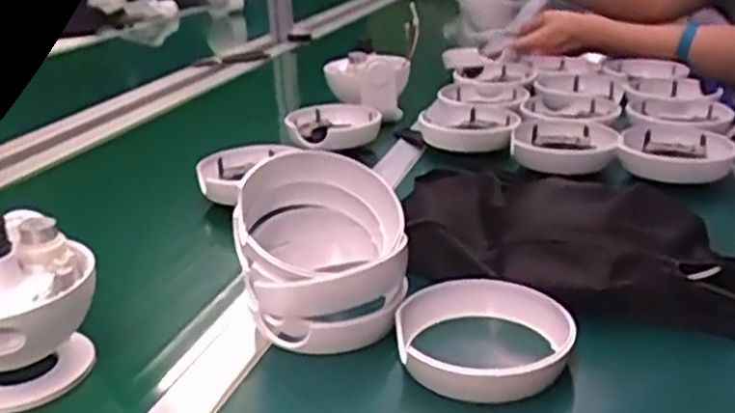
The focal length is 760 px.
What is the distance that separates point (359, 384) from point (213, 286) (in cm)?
17.9

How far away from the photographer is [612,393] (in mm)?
481

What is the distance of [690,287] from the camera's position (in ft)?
1.744

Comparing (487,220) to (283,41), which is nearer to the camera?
(487,220)

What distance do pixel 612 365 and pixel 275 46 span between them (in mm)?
1399

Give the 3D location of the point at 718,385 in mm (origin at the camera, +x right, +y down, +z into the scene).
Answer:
(227, 116, 493)

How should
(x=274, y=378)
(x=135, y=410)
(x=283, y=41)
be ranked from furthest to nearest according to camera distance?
1. (x=283, y=41)
2. (x=135, y=410)
3. (x=274, y=378)

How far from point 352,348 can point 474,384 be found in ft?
0.333

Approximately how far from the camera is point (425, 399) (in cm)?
48.3

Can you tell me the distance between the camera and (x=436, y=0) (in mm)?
2128

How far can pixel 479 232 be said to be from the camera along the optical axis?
0.609 meters

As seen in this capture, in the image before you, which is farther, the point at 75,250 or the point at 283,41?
the point at 283,41

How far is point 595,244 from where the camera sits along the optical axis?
545mm

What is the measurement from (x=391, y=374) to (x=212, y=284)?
0.634ft

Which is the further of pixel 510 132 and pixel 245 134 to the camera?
pixel 245 134

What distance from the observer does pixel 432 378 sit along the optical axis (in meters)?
0.470

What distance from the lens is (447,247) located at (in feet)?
1.966

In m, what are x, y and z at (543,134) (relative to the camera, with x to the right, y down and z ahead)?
(0.202, -0.083, 0.875)

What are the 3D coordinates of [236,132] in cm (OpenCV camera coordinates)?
(-23.7, -13.4, 138.0)

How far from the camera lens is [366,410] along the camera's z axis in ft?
1.578

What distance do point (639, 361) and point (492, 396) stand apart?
0.393 feet

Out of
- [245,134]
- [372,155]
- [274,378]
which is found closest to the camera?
[274,378]

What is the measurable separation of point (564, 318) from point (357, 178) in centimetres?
18.3
